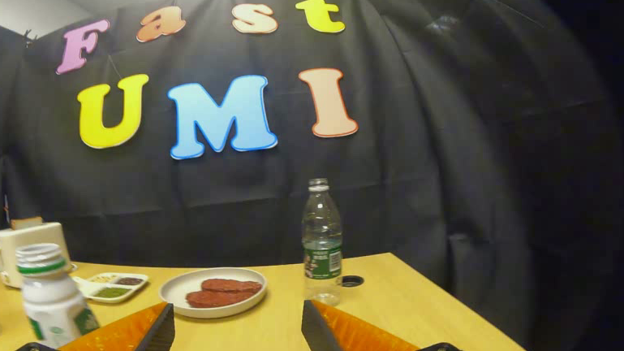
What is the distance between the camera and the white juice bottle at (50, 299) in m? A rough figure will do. 0.08 m
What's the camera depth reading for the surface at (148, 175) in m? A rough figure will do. 0.72 m
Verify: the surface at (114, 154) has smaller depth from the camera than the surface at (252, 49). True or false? True
